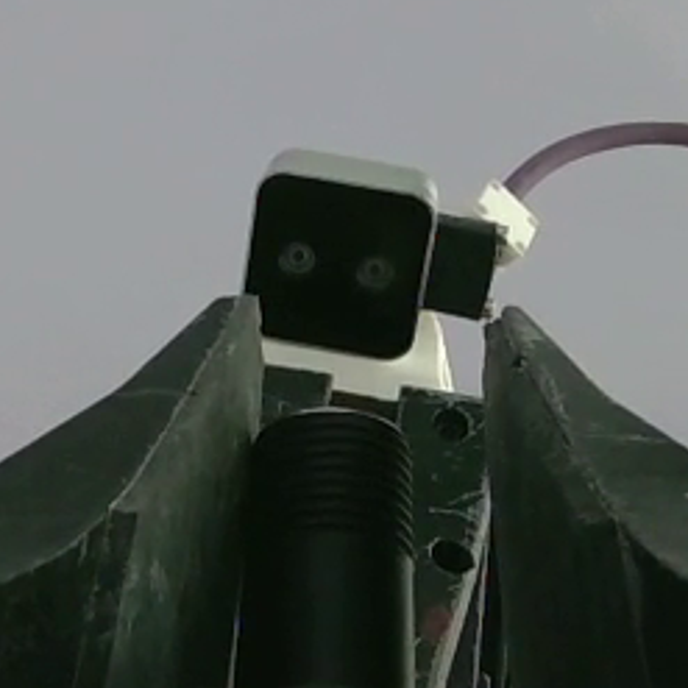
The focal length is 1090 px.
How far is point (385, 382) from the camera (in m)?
0.255
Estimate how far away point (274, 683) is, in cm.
11.9
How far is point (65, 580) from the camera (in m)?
0.061
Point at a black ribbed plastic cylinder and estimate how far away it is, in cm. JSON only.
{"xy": [330, 502], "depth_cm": 12.9}
